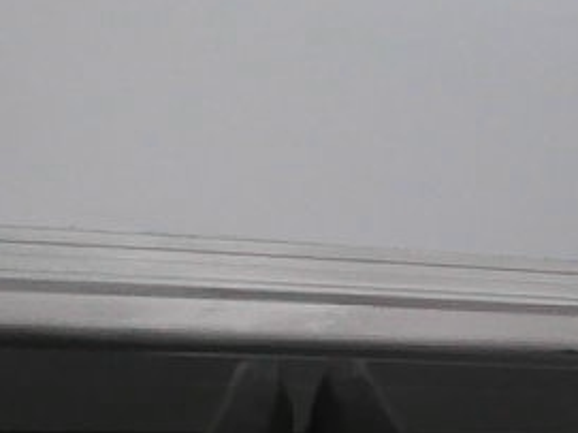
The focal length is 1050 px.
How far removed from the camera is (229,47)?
200mm

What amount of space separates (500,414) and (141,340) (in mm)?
80

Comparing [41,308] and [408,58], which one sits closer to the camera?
[41,308]

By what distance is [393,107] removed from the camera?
0.685ft

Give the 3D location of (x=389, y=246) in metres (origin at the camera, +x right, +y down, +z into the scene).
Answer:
(0.020, 0.006, 0.208)

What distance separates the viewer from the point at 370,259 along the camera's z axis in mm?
206

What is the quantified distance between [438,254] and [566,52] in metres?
0.052

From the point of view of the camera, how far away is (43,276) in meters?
0.189

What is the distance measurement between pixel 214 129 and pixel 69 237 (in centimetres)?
3.3

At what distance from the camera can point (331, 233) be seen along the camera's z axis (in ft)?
0.671

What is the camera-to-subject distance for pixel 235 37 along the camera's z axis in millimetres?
201

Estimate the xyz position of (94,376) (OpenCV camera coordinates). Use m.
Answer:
(-0.035, 0.029, 0.192)

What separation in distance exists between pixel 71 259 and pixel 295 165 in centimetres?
4.6

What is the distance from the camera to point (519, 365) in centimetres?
20.9

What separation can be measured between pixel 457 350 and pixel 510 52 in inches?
2.46

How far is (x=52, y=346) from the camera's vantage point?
0.183m

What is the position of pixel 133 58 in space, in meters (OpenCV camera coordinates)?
(-0.029, -0.029, 0.195)

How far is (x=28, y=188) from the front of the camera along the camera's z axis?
0.190 meters
